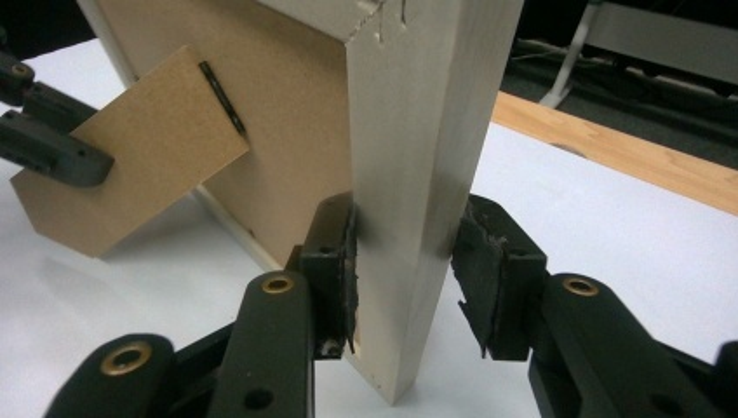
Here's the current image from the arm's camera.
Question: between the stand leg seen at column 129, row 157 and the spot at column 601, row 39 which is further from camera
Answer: The spot at column 601, row 39 is the more distant one.

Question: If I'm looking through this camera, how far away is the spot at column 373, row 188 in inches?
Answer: About 3.3 inches.

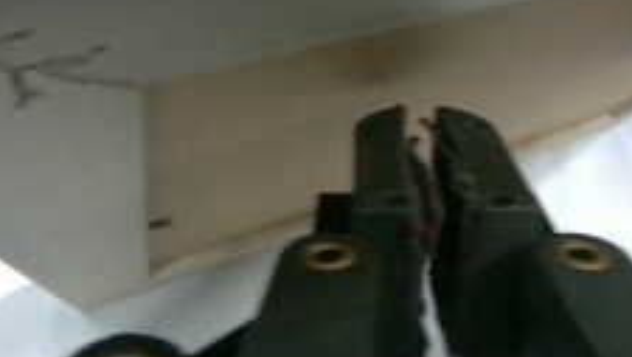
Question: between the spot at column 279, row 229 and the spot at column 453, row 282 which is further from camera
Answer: The spot at column 279, row 229 is the more distant one.

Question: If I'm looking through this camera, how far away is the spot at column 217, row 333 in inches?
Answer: About 8.5 inches.

